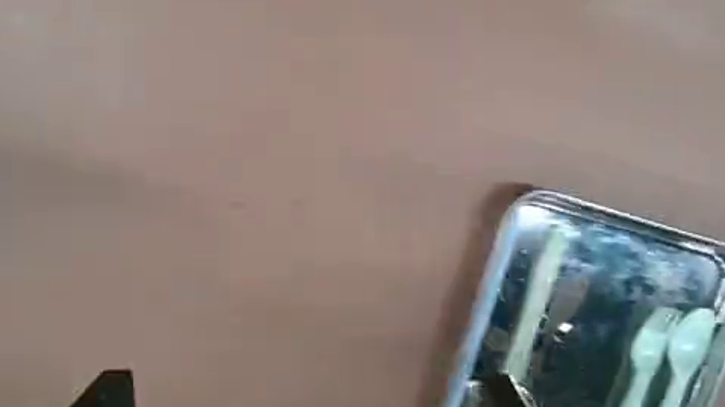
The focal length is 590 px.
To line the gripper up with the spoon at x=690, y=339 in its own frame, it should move 27.4 cm to the right and 10.2 cm down.
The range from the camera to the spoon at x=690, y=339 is 45.1 cm.
